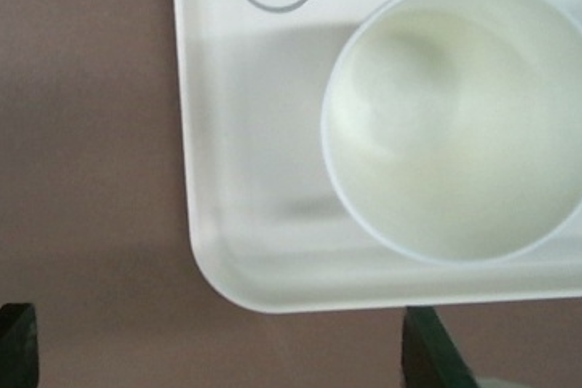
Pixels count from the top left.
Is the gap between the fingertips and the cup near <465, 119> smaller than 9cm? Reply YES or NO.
NO
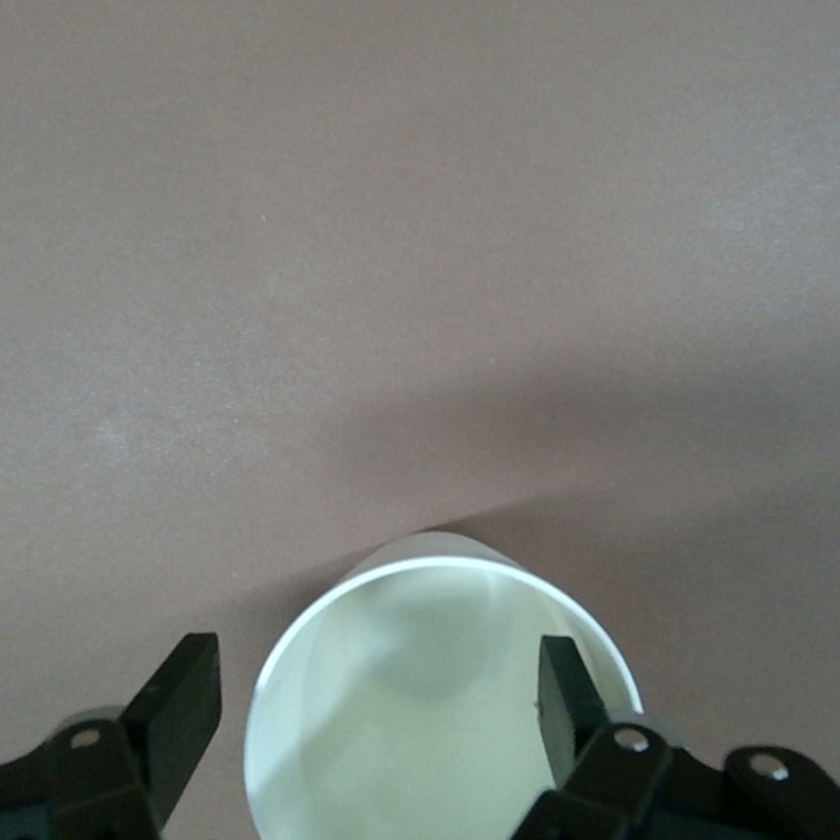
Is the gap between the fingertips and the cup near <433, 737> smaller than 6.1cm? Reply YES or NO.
YES
